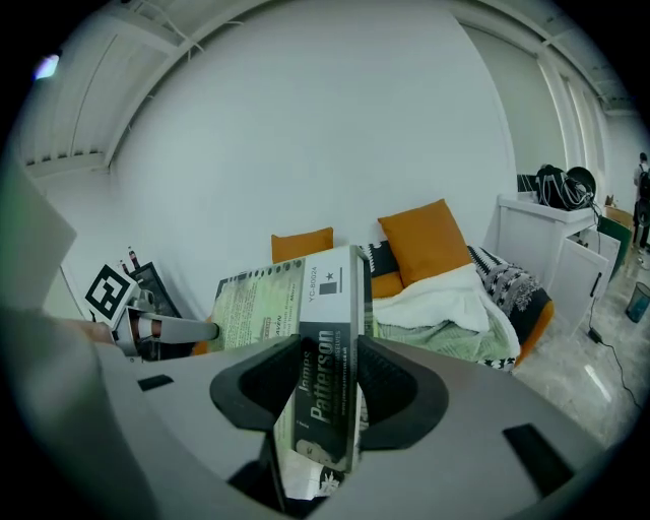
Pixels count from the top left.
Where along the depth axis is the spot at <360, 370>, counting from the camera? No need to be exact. 9 cm
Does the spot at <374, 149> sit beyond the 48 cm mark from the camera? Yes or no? yes
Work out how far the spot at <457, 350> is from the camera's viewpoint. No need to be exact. 37 cm
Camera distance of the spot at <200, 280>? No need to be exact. 125 cm
